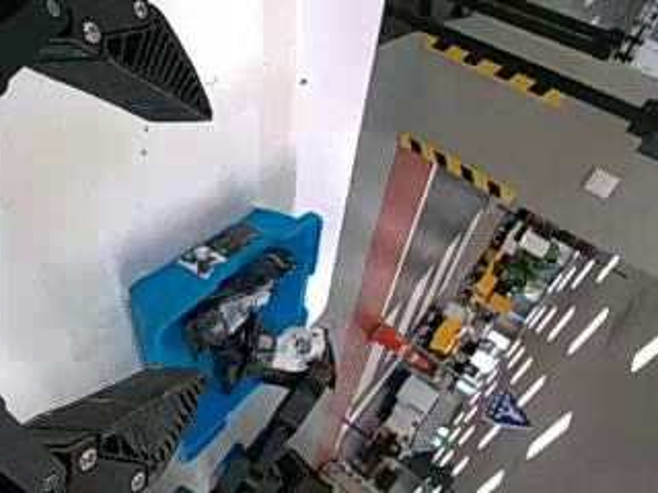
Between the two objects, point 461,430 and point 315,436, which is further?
point 461,430

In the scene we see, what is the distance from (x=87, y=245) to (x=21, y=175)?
86 mm

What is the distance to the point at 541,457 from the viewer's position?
227.02 inches

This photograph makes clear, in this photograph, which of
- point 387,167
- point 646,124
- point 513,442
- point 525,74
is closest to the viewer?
point 646,124

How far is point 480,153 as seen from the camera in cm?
247.9

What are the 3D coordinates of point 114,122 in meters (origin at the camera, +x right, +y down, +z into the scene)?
(-0.160, -0.093, 0.347)

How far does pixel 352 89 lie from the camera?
1.913ft

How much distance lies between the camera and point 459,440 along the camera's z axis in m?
7.755

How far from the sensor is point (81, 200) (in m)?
0.363

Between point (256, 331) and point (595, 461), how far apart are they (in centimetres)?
606.7

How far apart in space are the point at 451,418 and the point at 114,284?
8.467 m

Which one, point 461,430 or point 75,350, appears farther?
point 461,430

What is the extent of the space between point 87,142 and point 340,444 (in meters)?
7.640

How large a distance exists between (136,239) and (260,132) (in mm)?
165

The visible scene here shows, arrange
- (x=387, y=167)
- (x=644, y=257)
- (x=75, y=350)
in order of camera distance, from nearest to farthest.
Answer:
(x=75, y=350) → (x=644, y=257) → (x=387, y=167)

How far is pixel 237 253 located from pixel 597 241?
7.795 ft

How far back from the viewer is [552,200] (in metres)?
2.330

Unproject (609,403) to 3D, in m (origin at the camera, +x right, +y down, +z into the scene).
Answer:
(3.120, 1.757, 4.653)

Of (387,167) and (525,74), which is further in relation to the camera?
(387,167)

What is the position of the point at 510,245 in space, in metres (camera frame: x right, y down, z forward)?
(4.172, -0.025, 9.846)

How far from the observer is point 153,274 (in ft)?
1.512

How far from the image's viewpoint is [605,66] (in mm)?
2303

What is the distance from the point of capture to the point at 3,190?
0.316 metres
